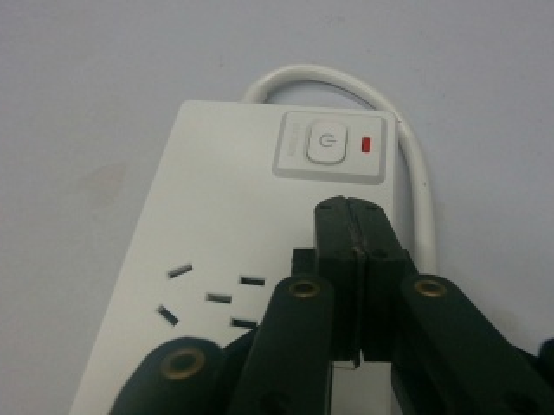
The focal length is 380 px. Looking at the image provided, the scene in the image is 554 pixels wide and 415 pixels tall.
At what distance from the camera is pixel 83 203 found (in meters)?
0.166

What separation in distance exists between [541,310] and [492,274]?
19 mm

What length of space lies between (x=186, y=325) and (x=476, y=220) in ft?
0.361

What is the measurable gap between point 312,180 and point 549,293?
0.092 metres

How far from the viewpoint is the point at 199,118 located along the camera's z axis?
14.8cm

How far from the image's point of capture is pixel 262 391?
5.0 cm

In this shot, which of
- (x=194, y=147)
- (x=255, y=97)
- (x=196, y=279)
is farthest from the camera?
(x=255, y=97)

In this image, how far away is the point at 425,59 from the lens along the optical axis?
0.585 feet

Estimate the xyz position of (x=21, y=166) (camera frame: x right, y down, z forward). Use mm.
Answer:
(-114, -18, 180)

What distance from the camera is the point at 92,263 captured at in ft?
0.499

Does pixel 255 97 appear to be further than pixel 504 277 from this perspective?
Yes

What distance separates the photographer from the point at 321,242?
0.081 meters

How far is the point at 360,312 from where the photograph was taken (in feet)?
0.249

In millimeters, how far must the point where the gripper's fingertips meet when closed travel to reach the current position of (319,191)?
19

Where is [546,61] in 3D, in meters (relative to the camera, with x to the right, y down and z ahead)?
(0.129, -0.070, 0.168)

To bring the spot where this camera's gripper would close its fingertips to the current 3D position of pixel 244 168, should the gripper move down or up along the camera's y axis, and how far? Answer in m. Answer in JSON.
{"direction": "up", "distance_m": 0.020}

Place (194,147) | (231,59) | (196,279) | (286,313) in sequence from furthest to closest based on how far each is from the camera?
(231,59) → (194,147) → (196,279) → (286,313)

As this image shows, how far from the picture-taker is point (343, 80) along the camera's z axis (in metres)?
0.170

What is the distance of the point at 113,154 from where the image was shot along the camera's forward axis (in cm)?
17.6

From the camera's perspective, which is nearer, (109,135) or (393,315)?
(393,315)

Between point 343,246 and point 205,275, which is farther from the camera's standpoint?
point 205,275

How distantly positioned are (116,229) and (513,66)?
0.193 meters

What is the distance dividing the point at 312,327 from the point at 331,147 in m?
0.080

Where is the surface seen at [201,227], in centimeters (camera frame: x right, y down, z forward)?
(-2.4, 0.6, 12.5)

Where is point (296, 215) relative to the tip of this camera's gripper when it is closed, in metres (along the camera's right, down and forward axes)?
(-0.013, -0.004, 0.011)

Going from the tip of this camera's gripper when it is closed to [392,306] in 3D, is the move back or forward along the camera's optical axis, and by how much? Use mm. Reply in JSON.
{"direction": "back", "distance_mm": 39}

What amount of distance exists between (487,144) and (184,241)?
12.8 cm
